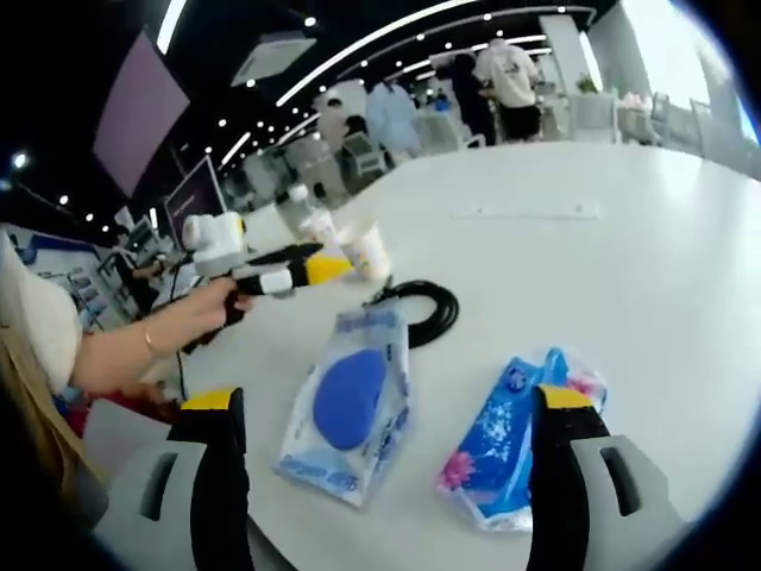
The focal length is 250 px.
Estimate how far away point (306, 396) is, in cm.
25.0
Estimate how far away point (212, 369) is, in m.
0.384
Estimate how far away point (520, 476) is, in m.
0.105
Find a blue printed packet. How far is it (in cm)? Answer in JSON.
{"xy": [347, 475], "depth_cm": 16.5}
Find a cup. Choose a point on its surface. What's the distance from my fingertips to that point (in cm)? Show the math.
Where the fingertips would meet: at (406, 383), depth ≈ 12.8 cm
Cup: at (360, 243), depth ≈ 36.4 cm
Ahead = object depth - fingertip depth = 36.4 - 12.8 = 23.6 cm
Right of the fingertips ≈ -4.7 cm
Down from the fingertips ≈ -11.0 cm
Distance = √(ahead² + right² + down²) = √(23.6² + (-4.7)² + (-11.0)²) = 26.5 cm
